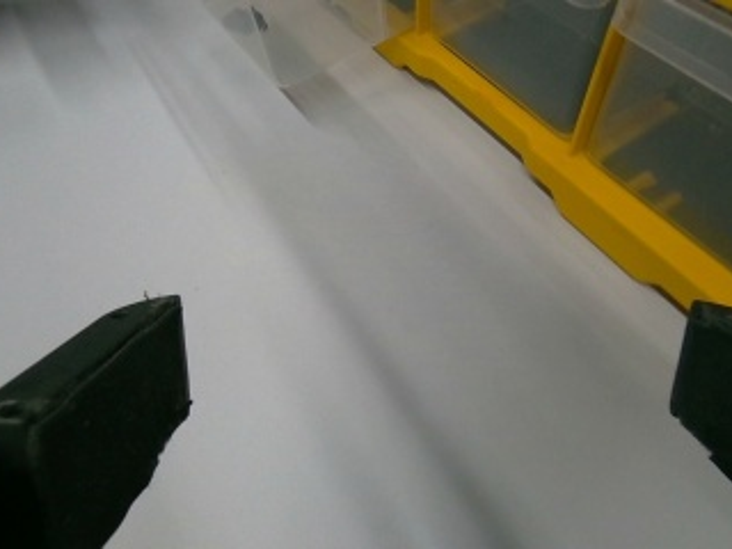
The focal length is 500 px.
Does the camera see the spot at <717, 53> at a greater distance than the spot at <545, 321>?
a. No
b. Yes
Answer:
a.
Tell me if the spot at <422, 417> is beyond 40 centimetres from the camera.
a. Yes
b. No
Answer:
b.
camera to the spot at <177, 371> distance pls
a. 8.5 centimetres
b. 13.7 centimetres
c. 5.3 centimetres
Answer:
a.
Say the depth of the spot at <673, 442>.
a. 17.7 centimetres
b. 31.7 centimetres
c. 5.5 centimetres
d. 9.9 centimetres
Answer:
a.
